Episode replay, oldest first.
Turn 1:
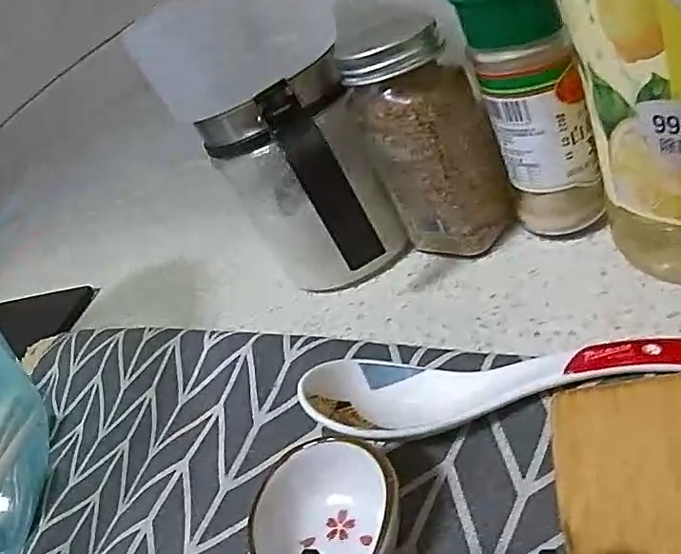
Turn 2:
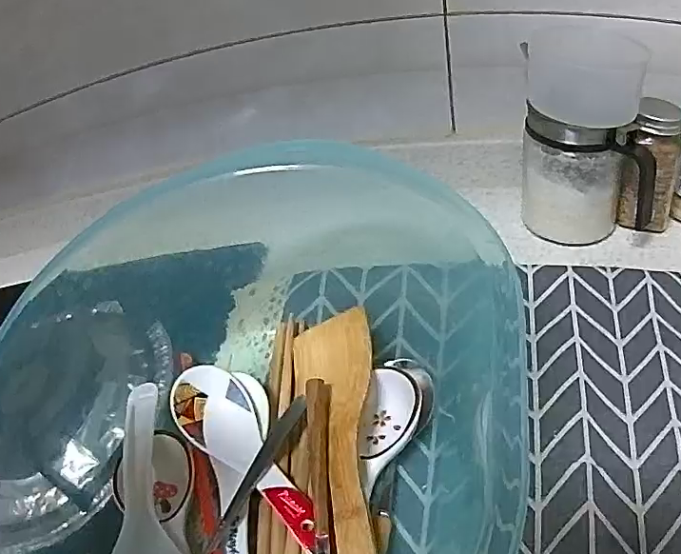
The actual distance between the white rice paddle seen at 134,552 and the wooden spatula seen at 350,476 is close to 11.8 centimeters.
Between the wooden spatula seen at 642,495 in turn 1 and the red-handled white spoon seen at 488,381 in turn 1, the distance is 6.6 centimeters.
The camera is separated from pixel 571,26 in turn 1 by 16.2 centimeters.
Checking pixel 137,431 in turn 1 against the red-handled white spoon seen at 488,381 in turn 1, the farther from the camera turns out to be pixel 137,431 in turn 1.
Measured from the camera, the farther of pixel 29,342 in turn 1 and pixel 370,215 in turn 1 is pixel 29,342 in turn 1.
